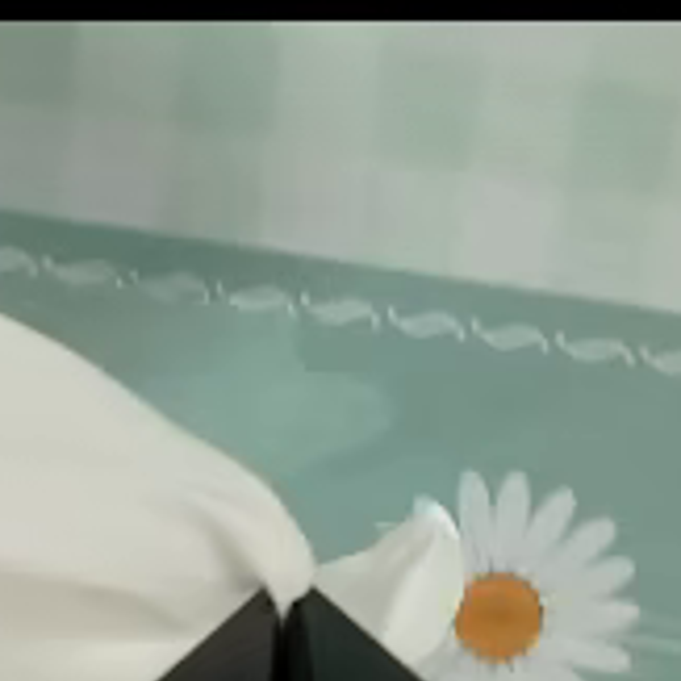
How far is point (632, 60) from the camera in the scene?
0.411 m

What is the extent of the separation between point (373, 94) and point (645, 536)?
0.228 metres

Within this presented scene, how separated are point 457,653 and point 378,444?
107mm

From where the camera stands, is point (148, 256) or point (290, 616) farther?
point (148, 256)

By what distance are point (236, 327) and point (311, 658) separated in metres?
0.263

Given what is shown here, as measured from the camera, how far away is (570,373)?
1.386 ft

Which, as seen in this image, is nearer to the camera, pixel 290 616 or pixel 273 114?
pixel 290 616

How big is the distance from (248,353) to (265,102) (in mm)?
103

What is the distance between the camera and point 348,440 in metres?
0.417

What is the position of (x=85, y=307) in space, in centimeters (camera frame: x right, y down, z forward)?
(-10.8, -1.4, 40.2)

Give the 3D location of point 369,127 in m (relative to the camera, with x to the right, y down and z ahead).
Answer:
(0.012, -0.087, 0.406)

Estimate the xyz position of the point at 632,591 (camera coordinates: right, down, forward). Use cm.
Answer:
(13.3, 11.4, 43.8)

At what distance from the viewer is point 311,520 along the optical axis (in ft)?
1.376

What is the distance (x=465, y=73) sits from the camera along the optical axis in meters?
0.407

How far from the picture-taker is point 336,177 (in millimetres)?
406

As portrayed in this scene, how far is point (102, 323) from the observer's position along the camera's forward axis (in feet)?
1.321

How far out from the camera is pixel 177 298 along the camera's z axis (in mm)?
405

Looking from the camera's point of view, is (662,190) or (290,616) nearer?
(290,616)

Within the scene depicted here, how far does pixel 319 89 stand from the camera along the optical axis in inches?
15.85

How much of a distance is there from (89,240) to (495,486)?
205 millimetres

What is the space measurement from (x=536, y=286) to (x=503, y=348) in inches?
1.17
